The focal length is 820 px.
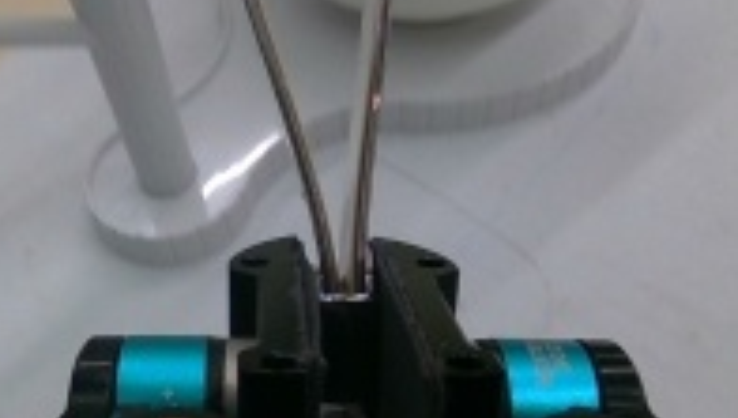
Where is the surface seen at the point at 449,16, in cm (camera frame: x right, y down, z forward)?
(2.7, -6.7, 29.9)

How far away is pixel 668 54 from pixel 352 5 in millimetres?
121

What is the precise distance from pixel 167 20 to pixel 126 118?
106 mm

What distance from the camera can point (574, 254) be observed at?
271 mm

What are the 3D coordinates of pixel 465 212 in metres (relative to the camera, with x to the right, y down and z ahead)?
(0.031, 0.002, 0.281)

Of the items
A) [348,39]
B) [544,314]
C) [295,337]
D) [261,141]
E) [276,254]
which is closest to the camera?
[295,337]

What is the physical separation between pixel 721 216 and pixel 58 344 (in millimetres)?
217

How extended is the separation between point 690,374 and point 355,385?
0.166 meters

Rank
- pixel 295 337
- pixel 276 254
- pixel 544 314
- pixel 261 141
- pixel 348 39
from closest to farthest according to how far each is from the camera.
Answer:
pixel 295 337
pixel 276 254
pixel 544 314
pixel 261 141
pixel 348 39

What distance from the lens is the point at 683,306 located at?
10.21 inches

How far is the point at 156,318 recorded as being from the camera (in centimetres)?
25.5

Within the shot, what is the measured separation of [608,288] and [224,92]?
148mm

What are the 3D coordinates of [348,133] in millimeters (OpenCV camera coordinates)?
(-9, -27, 297)

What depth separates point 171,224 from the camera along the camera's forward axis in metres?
0.263

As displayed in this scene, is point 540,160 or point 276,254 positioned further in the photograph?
point 540,160

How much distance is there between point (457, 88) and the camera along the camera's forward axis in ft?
0.975

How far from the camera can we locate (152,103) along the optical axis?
0.788 ft

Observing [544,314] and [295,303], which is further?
[544,314]

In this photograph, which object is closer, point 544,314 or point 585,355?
point 585,355

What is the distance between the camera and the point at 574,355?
3.51 inches

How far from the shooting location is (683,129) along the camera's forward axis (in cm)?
30.3

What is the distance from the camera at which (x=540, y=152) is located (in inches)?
11.70

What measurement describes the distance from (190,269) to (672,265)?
0.502ft
